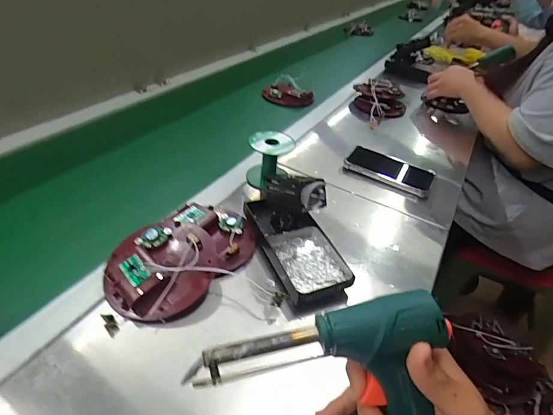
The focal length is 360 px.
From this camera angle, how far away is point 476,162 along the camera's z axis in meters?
0.859

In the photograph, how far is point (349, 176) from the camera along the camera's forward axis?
24.67 inches

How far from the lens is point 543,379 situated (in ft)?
2.296

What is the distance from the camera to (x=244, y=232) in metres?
0.470

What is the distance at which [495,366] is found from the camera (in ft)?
2.190

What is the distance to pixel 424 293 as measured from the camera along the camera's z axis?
10.62 inches

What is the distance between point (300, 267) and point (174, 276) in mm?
142

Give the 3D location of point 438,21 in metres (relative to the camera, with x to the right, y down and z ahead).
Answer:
(0.782, -0.898, 1.763)

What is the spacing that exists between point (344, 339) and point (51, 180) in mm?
520

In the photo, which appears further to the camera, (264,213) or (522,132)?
(522,132)

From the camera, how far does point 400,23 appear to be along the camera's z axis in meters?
1.681

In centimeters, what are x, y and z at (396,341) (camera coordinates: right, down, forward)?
(8.3, 9.2, 25.1)

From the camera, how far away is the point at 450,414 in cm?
24.4

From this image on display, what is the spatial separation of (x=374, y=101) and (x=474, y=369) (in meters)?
0.591

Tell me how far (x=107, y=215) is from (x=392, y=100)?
0.655m

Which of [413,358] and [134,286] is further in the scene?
[134,286]

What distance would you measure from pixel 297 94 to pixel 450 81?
1.157 ft

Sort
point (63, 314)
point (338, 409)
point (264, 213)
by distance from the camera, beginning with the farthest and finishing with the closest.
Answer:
1. point (264, 213)
2. point (63, 314)
3. point (338, 409)

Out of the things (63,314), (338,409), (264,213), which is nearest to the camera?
(338,409)

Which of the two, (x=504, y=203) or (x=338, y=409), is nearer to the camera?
(x=338, y=409)

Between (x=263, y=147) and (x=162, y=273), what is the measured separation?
0.805 feet

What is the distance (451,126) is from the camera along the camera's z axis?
90.3 cm

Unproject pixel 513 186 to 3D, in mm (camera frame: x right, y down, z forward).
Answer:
(532, -48, 820)
